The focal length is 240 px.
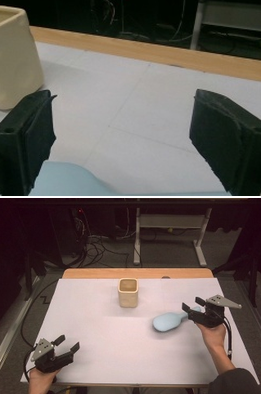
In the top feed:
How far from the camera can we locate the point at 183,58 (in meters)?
0.413

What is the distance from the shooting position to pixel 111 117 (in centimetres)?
27.8

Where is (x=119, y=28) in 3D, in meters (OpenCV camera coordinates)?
(-0.097, -0.592, 2.020)

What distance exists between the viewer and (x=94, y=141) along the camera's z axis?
25.0cm

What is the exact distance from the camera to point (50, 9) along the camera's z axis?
151.8cm

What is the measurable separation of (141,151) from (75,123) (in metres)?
0.084

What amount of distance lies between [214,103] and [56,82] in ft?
0.917

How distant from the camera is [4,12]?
0.278 metres

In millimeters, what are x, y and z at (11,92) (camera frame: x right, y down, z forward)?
(-144, -7, 270)

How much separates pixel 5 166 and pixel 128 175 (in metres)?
0.164

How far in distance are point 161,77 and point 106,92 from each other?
3.27 inches

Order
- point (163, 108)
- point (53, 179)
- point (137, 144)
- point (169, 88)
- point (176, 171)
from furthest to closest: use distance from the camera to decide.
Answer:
point (169, 88)
point (163, 108)
point (137, 144)
point (176, 171)
point (53, 179)

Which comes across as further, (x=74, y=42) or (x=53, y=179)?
(x=74, y=42)

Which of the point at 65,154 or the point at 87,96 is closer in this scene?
the point at 65,154

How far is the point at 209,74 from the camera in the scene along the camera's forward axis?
34.4 centimetres

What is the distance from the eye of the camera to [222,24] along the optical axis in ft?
4.998

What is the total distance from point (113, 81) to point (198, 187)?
18.0 cm

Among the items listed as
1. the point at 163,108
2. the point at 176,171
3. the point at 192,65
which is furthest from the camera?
the point at 192,65

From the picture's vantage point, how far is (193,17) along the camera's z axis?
5.250ft

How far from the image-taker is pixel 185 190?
20.8 cm

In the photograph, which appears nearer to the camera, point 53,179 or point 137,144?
point 53,179

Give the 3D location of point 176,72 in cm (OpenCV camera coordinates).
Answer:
(6.6, -3.7, 35.0)

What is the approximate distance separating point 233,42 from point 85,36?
1.678 metres
